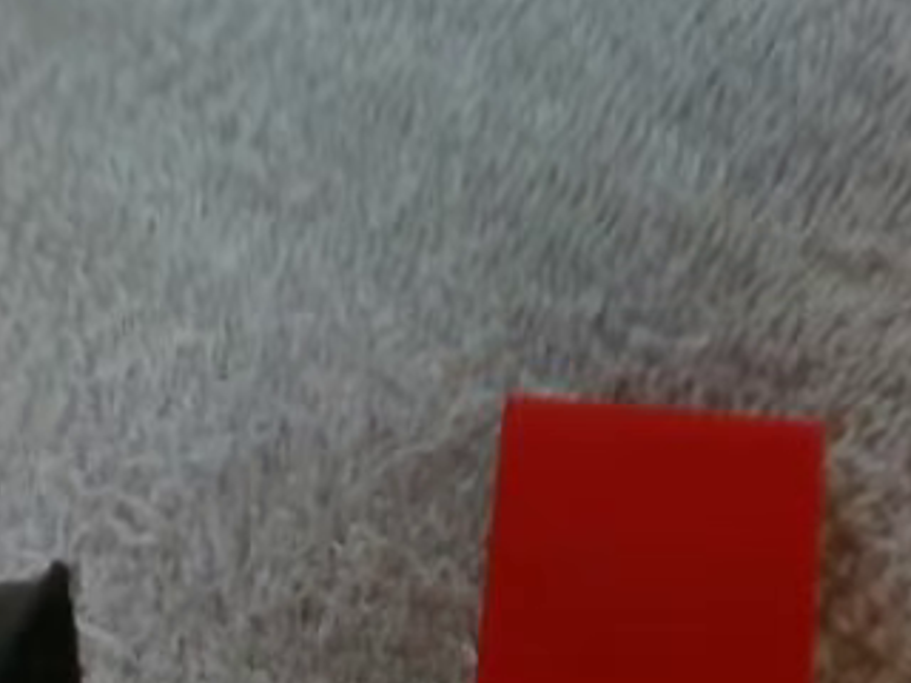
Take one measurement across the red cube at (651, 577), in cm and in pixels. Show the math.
True size ≈ 3.7 cm
Edge pixels: (487, 561), (816, 593)
Size in pixels = sqrt((816 - 487)^2 + (593 - 561)^2) = 331 px
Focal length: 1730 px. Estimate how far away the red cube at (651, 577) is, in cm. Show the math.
Distance from the camera = focal length * true size / size in pixels = 1730 * 3.7 / 331 = 19.3 cm
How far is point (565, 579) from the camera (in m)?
0.199
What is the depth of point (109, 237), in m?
0.267
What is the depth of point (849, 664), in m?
0.234
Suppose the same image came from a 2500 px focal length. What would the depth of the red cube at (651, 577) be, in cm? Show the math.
Distance from the camera = focal length * true size / size in pixels = 2500 * 3.7 / 331 = 27.9 cm
